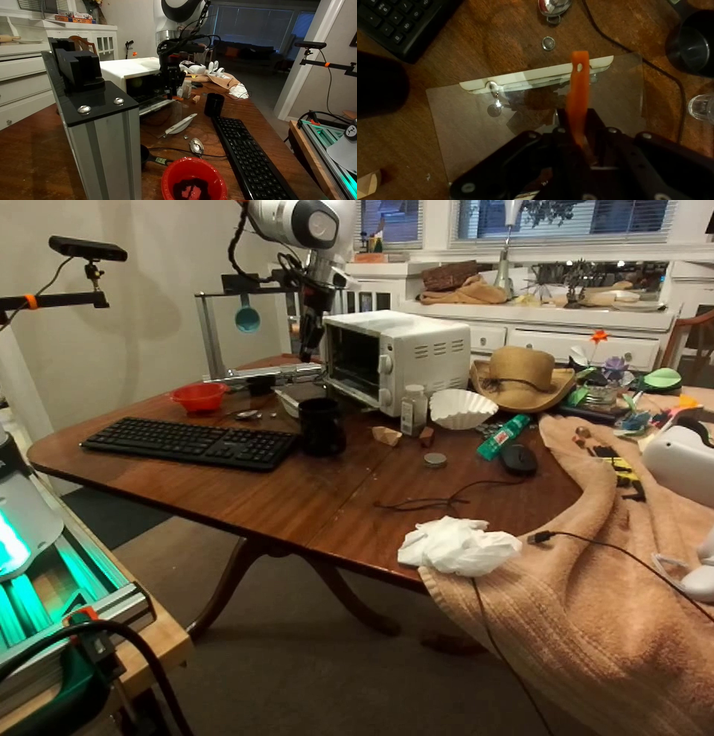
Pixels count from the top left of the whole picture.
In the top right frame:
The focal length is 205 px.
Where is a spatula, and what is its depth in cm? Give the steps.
Pixel: (580, 83)
Opposite edges: (566, 98), (588, 100)
Apparent span = sqrt((588 - 566)**2 + (100 - 98)**2) = 22 px
Real span ~ 1.6 cm
Depth = focal length * real span / apparent span = 205 * 1.6 / 22 = 14.9 cm
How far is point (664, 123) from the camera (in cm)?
31.2
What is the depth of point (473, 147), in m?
0.29
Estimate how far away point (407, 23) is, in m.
0.26
